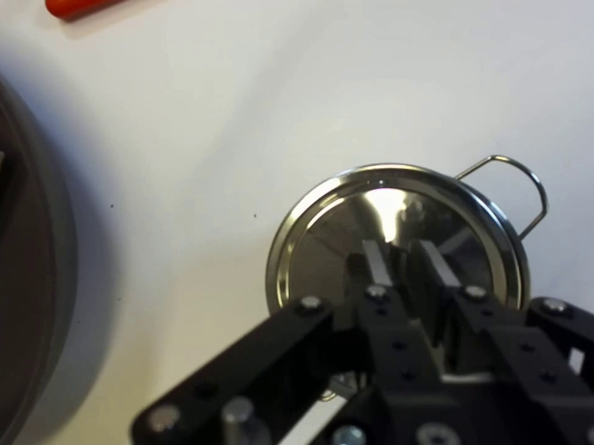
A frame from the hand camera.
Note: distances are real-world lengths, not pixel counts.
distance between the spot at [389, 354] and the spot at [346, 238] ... 11 centimetres.
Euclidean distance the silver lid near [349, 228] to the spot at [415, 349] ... 11 centimetres.
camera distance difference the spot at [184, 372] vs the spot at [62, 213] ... 4 centimetres.
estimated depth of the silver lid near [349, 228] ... 20 centimetres.
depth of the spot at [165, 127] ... 27 centimetres.
